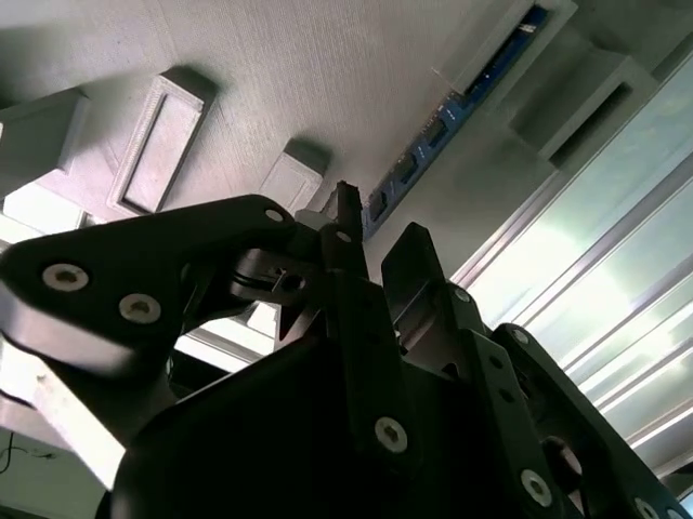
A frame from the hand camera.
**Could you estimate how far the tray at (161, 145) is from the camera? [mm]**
152 millimeters

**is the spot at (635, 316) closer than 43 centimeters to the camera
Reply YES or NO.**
YES

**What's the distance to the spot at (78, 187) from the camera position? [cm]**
17.3 centimeters

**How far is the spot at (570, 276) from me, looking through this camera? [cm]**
19.4 centimeters

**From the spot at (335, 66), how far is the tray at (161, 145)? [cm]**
6.7 centimeters

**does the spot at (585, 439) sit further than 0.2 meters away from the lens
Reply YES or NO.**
NO

